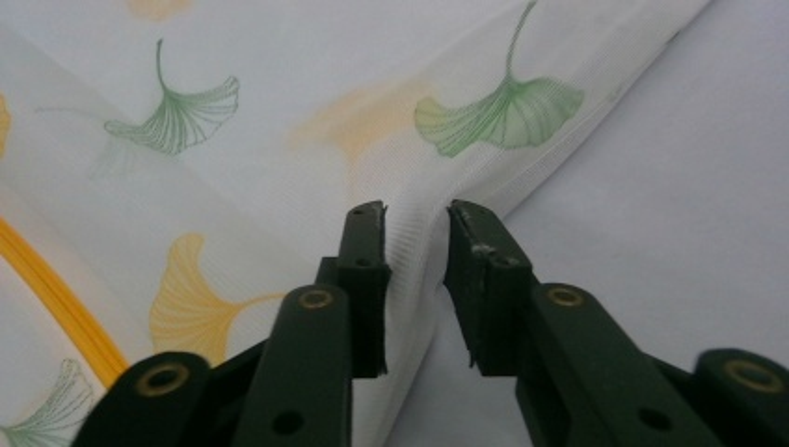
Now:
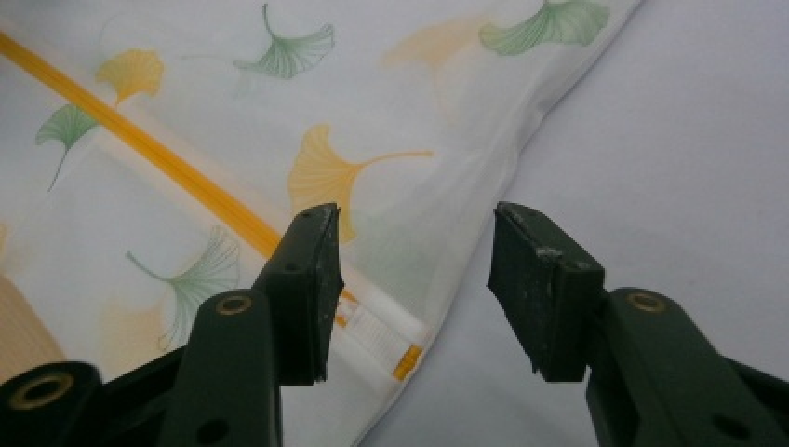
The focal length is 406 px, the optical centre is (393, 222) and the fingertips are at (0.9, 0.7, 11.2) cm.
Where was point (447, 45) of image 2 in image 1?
[373, 126]
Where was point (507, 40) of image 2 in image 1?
[450, 129]
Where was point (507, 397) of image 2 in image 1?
out of view
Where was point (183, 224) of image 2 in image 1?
[30, 348]
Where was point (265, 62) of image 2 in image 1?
[151, 126]
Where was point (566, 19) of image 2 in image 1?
[518, 109]
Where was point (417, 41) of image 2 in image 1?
[337, 115]
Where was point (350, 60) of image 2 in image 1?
[253, 135]
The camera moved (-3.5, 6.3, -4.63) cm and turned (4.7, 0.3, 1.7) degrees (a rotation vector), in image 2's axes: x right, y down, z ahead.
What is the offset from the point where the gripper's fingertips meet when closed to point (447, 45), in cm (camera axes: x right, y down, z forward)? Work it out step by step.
Match in image 1: (373, 126)
Lens distortion: small
Corrected for the turn = (373, 126) rotated by (-4.7, -0.3, -1.7) degrees = (369, 161)
Shift in y = 161 − 45 = 116 px
Pixels from centre = 161 − 222 = -61 px
Depth = (focal length × move down − pixels from centre × move ahead) / shift = (406 × 6.3 − (-61) × (-4.63)) / 116 = (2557.8 − 282.43) / 116 = 2275.37 / 116 = 19.6 cm
Right of the camera = (x − centre x) × depth / focal length = (447 − 393) × 19.6 / 406 = 2.6 cm
Down from the camera = (y − centre y) × depth / focal length = (45 − 222) × 19.6 / 406 = -8.5 cm
Offset = (right, down, depth) − fingertips = (2.6, -8.5, 19.6) − (0.9, 0.7, 11.2) = (1.7, -9.2, 8.4) cm
Would the fingertips close on that exact spot? no
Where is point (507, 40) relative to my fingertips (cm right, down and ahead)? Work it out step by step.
Match in image 1: (450, 129)
Lens distortion: small
Corrected for the turn = (450, 129) rotated by (-4.7, -0.3, -1.7) degrees = (445, 162)
Shift in y = 162 − 40 = 122 px
Pixels from centre = 162 − 222 = -60 px
Depth = (focal length × move down − pixels from centre × move ahead) / shift = (406 × 6.3 − (-60) × (-4.63)) / 122 = (2557.8 − 277.8) / 122 = 2280 / 122 = 18.7 cm
Right of the camera = (x − centre x) × depth / focal length = (507 − 393) × 18.7 / 406 = 5.3 cm
Down from the camera = (y − centre y) × depth / focal length = (40 − 222) × 18.7 / 406 = -8.4 cm
Offset = (right, down, depth) − fingertips = (5.3, -8.4, 18.7) − (0.9, 0.7, 11.2) = (4.4, -9.1, 7.5) cm
Would the fingertips close on that exact spot? no
